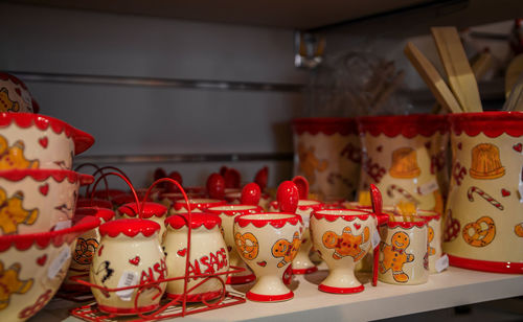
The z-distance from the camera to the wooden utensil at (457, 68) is 978 mm.
